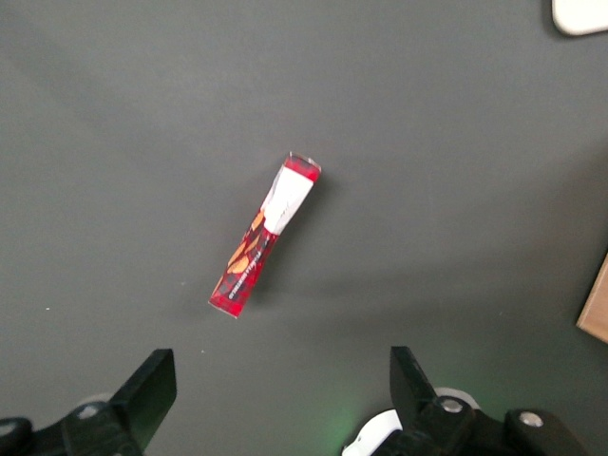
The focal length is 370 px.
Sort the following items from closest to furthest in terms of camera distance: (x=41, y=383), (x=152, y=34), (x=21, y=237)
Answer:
(x=152, y=34) → (x=21, y=237) → (x=41, y=383)

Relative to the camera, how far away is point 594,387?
1.974ft

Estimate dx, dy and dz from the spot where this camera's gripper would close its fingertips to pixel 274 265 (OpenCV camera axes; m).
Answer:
(-0.037, -0.004, 0.389)

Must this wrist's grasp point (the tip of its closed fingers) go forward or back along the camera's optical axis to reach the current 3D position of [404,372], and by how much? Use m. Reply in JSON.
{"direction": "back", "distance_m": 0.037}

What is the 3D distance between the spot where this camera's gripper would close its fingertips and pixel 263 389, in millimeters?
477

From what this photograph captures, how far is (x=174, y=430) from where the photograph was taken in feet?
1.988

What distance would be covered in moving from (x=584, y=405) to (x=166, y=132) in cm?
78.8

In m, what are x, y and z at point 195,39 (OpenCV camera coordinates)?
(-0.149, -0.259, 0.490)

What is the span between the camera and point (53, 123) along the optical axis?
50.8 centimetres

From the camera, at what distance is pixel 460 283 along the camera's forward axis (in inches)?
22.15

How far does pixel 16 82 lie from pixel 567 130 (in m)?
0.766

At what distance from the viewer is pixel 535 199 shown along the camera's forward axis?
53.9 cm

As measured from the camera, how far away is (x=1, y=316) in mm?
562

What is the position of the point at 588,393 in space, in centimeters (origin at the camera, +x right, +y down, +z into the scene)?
(46.3, 26.4, 60.4)

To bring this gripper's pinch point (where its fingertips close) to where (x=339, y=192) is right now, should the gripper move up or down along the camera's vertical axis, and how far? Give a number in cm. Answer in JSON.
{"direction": "up", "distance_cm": 11.1}

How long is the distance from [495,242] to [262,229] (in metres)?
0.353

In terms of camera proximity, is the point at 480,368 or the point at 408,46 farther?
the point at 480,368

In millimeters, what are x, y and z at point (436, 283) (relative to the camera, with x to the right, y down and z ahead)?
(198, 77, 562)

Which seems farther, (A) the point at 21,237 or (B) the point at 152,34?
(A) the point at 21,237

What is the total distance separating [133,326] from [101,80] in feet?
1.180

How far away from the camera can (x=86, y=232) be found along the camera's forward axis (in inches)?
21.20

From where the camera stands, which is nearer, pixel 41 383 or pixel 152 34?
pixel 152 34

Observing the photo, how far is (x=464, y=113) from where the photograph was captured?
514 millimetres

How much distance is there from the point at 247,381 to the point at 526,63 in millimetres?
622

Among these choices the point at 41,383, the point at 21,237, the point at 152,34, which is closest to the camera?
the point at 152,34

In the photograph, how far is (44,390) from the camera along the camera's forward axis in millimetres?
587

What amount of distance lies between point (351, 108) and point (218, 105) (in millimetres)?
183
